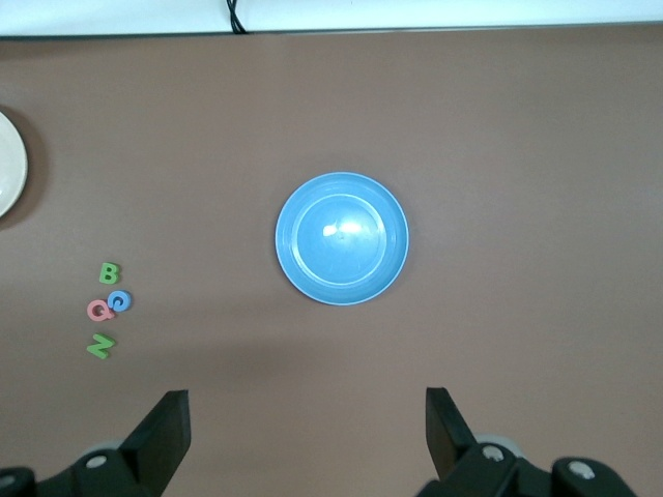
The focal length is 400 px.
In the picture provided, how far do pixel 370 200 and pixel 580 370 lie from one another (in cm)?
42.8

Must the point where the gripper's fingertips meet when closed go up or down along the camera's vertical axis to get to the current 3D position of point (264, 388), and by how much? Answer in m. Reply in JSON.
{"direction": "down", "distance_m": 0.154}

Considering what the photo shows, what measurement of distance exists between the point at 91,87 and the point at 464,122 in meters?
0.584

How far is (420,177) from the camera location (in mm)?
626

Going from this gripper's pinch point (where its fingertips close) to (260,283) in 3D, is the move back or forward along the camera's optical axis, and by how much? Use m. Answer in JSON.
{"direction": "forward", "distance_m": 0.454}

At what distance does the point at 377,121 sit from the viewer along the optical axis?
62.5cm

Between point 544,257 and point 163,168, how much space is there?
24.08 inches

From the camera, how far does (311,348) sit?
2.031 feet

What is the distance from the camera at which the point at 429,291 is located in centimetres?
62.4

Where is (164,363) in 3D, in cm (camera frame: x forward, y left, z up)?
(61.5, 26.2, -17.6)

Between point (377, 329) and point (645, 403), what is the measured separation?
444mm

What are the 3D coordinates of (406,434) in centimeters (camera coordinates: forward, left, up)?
(62.0, -11.3, -28.6)

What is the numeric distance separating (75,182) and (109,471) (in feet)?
2.094

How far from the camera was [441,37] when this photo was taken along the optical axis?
630 millimetres

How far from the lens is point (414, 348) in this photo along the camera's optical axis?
2.042 ft

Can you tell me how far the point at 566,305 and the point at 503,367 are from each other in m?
0.138

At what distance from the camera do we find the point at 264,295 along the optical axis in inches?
24.33

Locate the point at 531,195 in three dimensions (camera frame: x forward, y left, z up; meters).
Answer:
(0.630, -0.312, 0.087)

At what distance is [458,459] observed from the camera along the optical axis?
0.110 meters

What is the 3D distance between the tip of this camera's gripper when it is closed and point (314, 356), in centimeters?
46.7

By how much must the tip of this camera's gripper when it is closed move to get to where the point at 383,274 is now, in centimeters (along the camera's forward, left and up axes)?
(44.3, -8.6, 2.2)

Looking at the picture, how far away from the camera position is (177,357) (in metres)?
0.615
